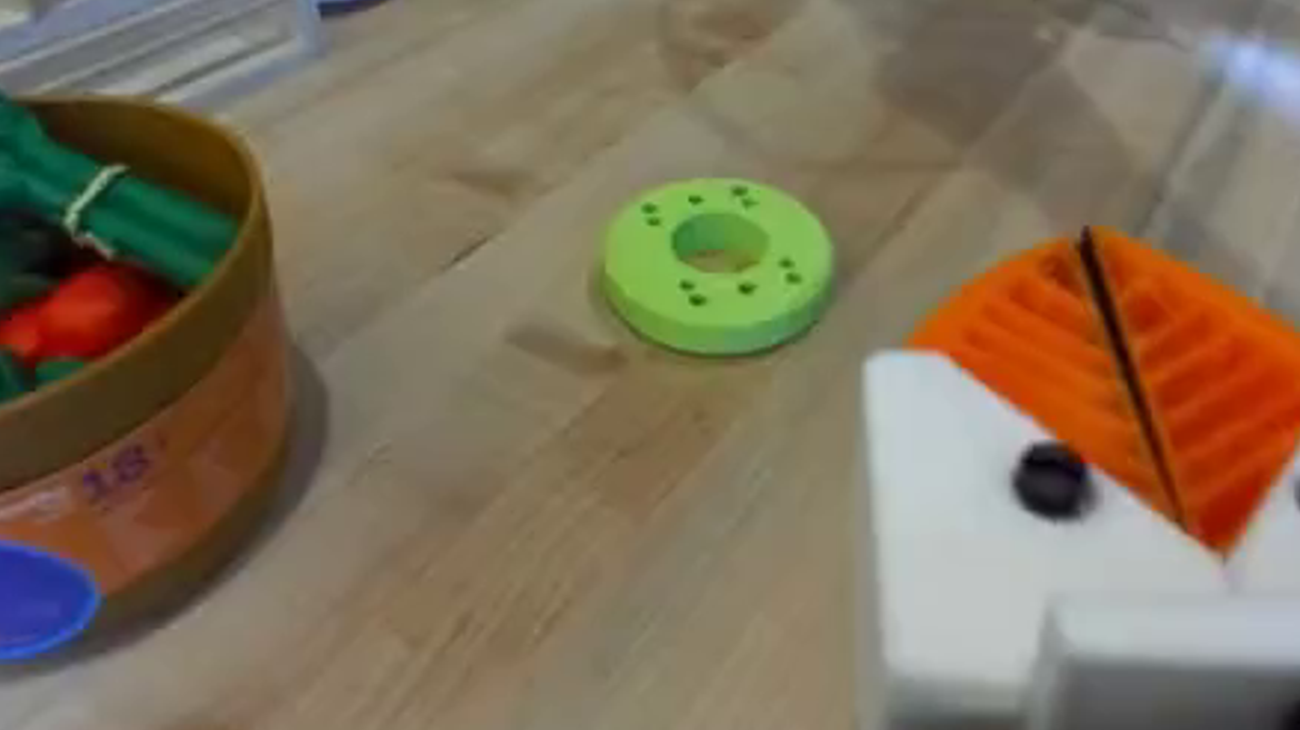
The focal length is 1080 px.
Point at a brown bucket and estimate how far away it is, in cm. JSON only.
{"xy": [117, 470], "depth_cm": 25.6}
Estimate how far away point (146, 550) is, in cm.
27.8
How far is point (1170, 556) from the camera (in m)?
0.100
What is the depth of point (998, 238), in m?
0.464
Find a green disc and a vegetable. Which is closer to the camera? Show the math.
Green disc: at (716, 253), depth ≈ 43.3 cm
Vegetable: at (90, 316), depth ≈ 29.7 cm
Compare the depths: 29.7 < 43.3
Answer: vegetable
